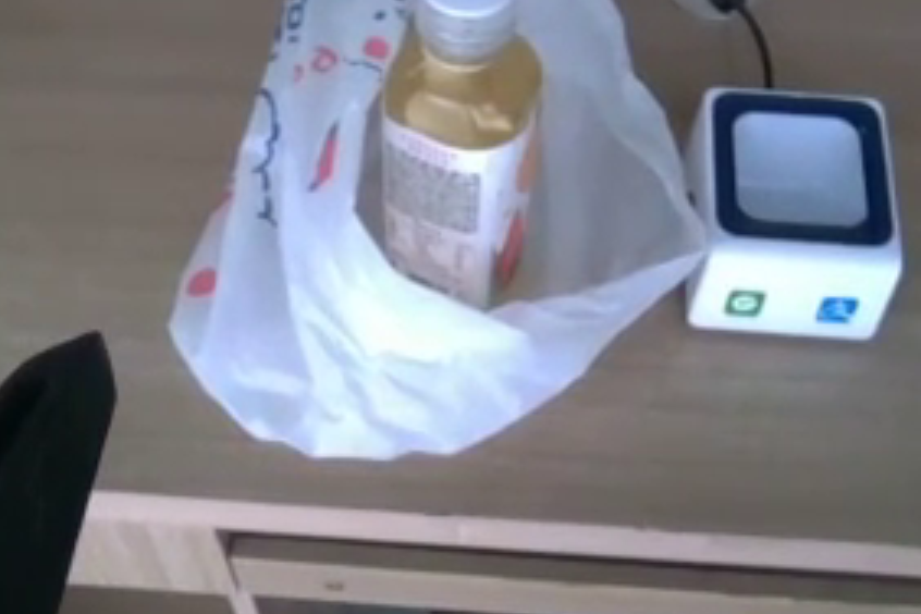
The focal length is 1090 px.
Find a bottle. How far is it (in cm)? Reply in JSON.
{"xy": [465, 76], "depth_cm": 42.7}
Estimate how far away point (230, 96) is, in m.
0.64
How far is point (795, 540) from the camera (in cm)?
47.9
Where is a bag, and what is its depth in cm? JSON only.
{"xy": [364, 370], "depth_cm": 44.1}
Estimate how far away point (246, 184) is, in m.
0.51
